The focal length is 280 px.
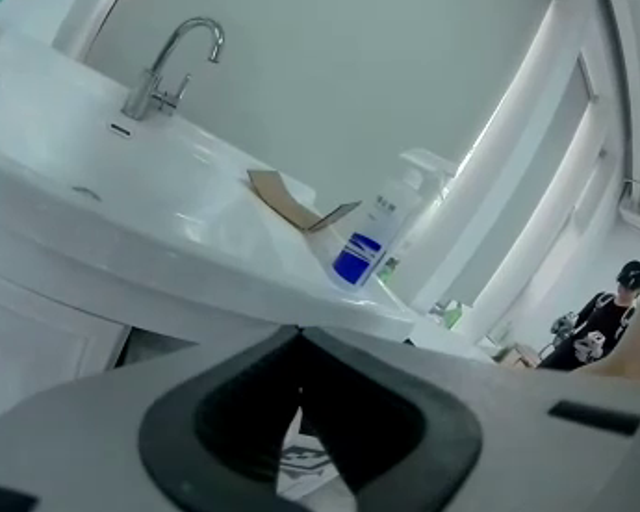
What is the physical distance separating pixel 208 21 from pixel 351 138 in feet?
2.346

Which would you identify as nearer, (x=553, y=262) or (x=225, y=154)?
(x=225, y=154)

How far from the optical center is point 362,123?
1004mm

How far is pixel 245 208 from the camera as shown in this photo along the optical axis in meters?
0.543

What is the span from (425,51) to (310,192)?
81.3 cm

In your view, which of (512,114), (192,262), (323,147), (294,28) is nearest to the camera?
(192,262)

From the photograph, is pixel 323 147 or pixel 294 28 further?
pixel 323 147

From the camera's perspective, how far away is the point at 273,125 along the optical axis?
34.44 inches

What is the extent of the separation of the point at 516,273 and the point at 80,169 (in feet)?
8.338

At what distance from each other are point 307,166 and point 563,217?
6.892ft

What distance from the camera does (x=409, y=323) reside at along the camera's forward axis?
1.389 feet

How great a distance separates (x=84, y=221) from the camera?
0.180 metres

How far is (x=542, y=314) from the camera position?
2.431m

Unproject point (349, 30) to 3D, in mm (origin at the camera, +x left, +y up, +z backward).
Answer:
(-116, 782, -774)

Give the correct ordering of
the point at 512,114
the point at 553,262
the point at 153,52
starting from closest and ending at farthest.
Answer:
the point at 153,52
the point at 512,114
the point at 553,262

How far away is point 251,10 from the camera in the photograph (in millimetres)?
626

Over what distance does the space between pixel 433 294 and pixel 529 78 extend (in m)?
1.329

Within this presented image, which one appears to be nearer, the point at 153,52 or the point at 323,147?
the point at 153,52

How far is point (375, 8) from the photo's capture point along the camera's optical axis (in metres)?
0.753

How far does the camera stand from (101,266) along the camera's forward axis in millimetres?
207

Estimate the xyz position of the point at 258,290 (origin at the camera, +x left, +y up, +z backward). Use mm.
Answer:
(61, -36, -283)

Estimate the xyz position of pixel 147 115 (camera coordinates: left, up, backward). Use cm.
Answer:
(38.5, 29.5, -49.7)

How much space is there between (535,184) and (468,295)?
0.963m
